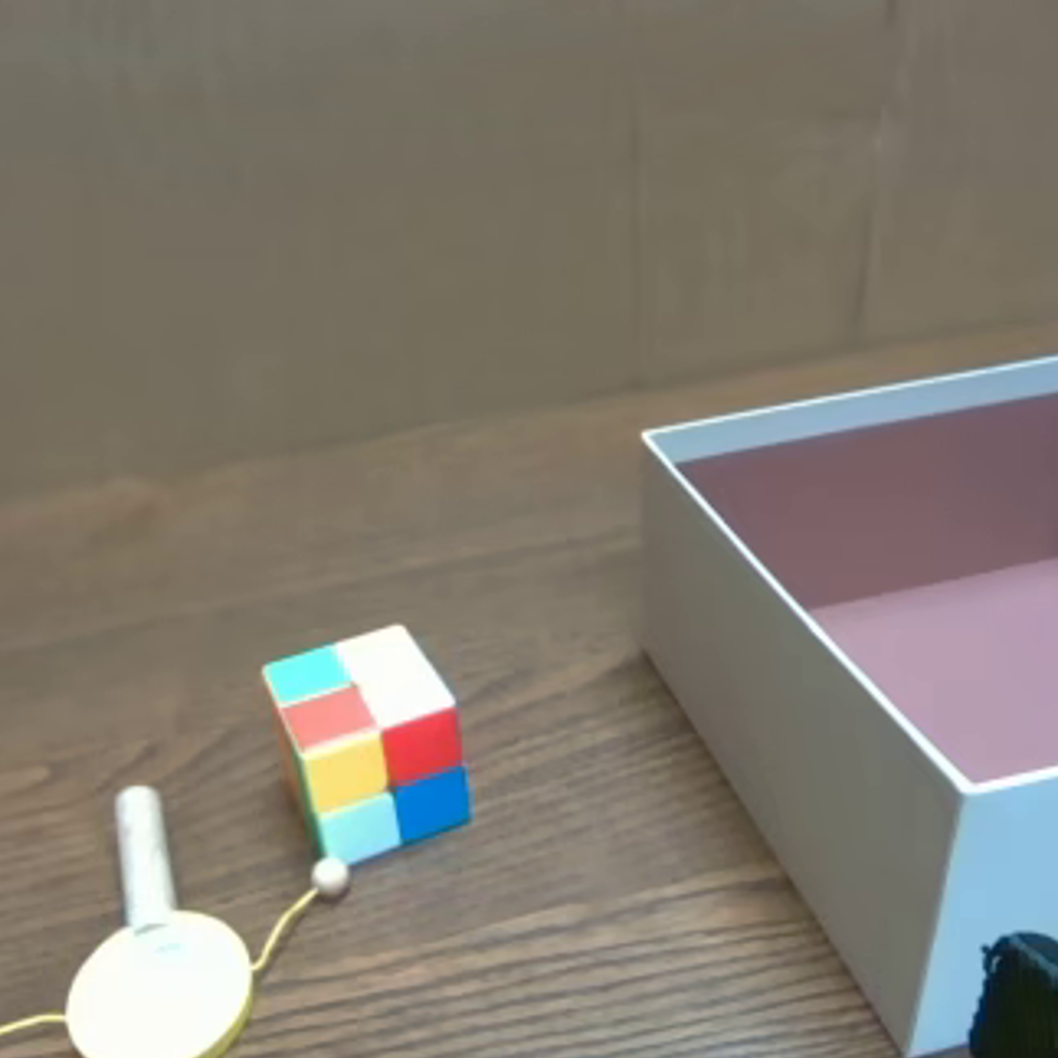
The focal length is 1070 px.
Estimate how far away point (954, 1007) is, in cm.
25.4
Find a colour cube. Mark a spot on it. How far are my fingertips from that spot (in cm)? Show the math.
Where the fingertips would meet: pixel (454, 970), depth ≈ 9.5 cm
Colour cube: pixel (365, 702), depth ≈ 32.4 cm
Ahead = object depth - fingertip depth = 32.4 - 9.5 = 22.9 cm
Right of the fingertips ≈ -3.0 cm
Down from the fingertips ≈ -0.1 cm
Straight-line distance = √(ahead² + right² + down²) = √(22.9² + (-3.0)² + (-0.1)²) = 23.1 cm
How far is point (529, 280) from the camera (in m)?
0.590
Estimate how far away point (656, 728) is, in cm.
37.9
